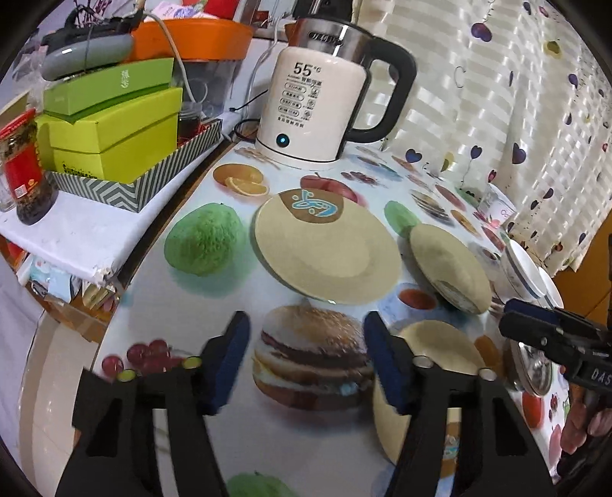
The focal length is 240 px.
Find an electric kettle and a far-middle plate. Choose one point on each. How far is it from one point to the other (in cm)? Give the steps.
Electric kettle: at (319, 83), depth ≈ 24.3 cm
Far-middle plate: at (324, 244), depth ≈ 23.0 cm
Difference in the image plane ≈ 21.1 cm
Depth difference = 24.3 - 23.0 = 1.3 cm
Total distance = √(difference in the image plane² + depth difference²) = √(21.1² + 1.3²) = 21.1 cm
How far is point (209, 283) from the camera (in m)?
0.17
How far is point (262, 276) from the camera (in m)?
0.19
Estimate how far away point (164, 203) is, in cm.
22.9
